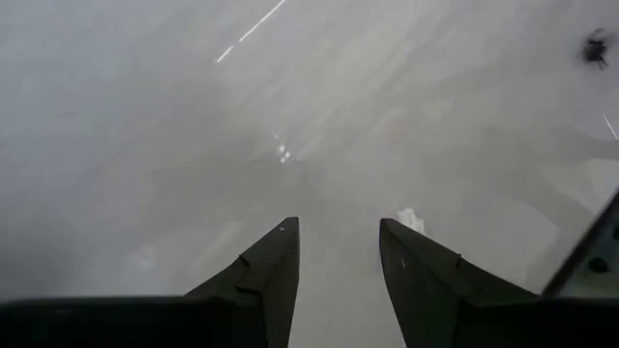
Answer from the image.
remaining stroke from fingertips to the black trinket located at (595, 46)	0.19 m
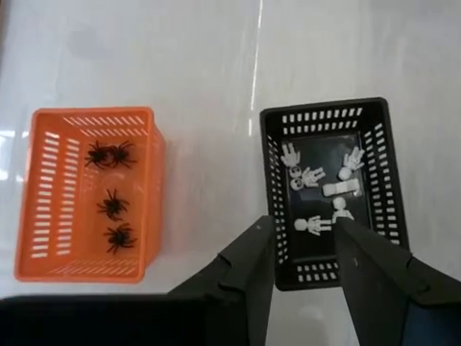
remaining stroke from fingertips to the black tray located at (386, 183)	0.16 m
